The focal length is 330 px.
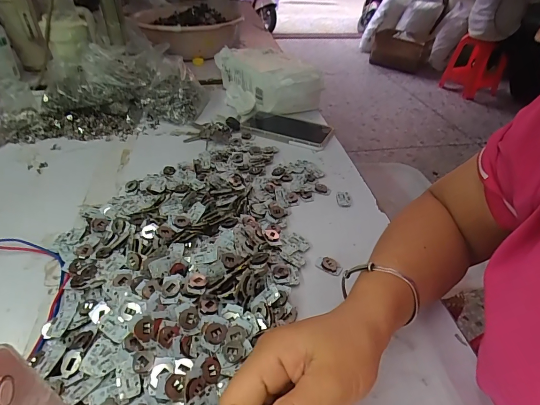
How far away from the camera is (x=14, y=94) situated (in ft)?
2.056

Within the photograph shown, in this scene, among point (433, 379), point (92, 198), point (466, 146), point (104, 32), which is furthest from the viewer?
point (466, 146)

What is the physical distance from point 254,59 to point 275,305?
0.579m

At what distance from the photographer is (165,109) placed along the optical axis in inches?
26.26

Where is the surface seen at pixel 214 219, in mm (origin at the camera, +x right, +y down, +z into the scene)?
(-70, 21, 416)

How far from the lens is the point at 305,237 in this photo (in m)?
0.415

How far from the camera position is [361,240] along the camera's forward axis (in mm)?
419

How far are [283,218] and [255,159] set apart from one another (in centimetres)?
15.0

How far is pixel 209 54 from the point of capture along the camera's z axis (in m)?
0.972

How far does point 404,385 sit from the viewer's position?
0.941ft

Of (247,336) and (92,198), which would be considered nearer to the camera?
(247,336)

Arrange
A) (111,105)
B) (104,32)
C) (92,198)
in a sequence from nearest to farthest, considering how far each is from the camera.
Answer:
(92,198) → (111,105) → (104,32)

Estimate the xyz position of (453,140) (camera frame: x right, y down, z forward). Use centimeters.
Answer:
(118.8, -40.3, 215.7)

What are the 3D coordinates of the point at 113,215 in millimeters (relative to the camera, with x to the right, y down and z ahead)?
(-202, 17, 431)

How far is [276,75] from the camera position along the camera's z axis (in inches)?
25.22

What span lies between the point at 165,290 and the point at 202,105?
0.472 m

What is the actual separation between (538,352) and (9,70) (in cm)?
110.1

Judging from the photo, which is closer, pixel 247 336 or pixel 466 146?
pixel 247 336

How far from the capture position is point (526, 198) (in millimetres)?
250

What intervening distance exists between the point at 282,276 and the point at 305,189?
16.6cm

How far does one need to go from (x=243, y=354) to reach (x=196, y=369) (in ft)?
0.133

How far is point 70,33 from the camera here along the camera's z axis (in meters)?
0.750

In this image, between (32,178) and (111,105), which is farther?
(111,105)
